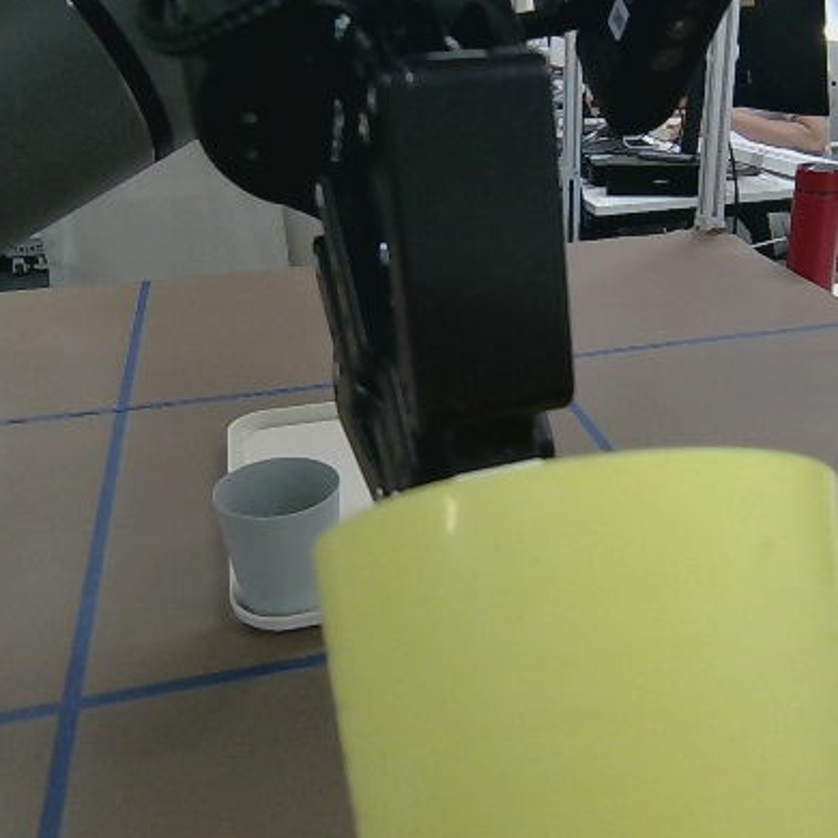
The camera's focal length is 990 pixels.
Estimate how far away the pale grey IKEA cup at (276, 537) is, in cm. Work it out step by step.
Actual span ~ 10.1 cm
Opposite edges: (276, 458), (276, 615)
Span in the image = 615 - 458 = 157 px
Depth = focal length * actual span / span in the image = 990 * 10.1 / 157 = 63.7 cm
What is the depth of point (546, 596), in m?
0.113
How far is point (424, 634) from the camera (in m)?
0.118
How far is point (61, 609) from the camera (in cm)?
64.0
